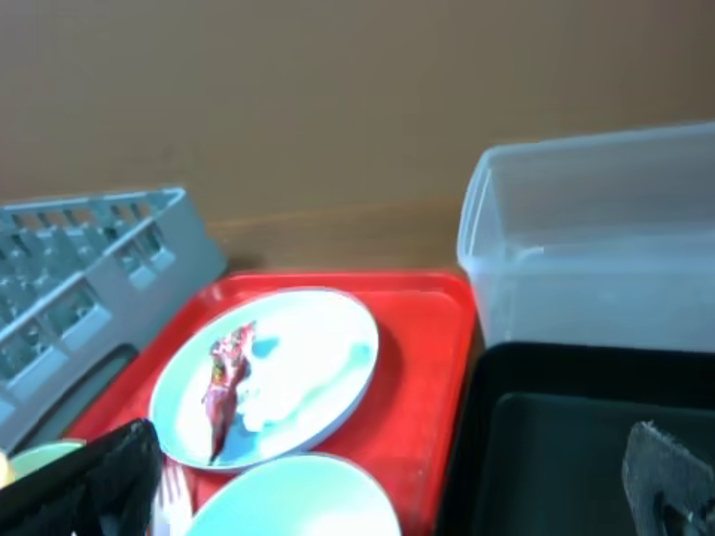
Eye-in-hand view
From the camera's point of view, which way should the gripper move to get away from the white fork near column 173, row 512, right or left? Right.
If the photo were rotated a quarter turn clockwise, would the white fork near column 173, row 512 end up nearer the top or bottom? Top.
